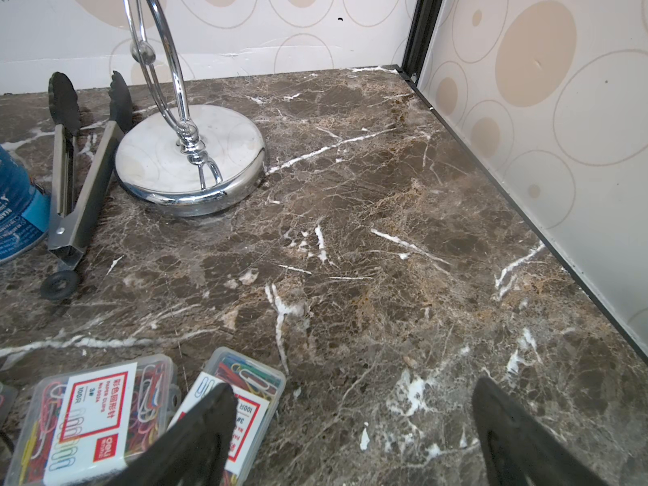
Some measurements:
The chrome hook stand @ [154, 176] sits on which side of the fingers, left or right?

left

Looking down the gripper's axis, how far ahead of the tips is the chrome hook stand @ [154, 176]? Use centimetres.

~19.1 centimetres

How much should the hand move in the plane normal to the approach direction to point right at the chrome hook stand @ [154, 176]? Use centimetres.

left by 19.1 centimetres and up by 2.5 centimetres

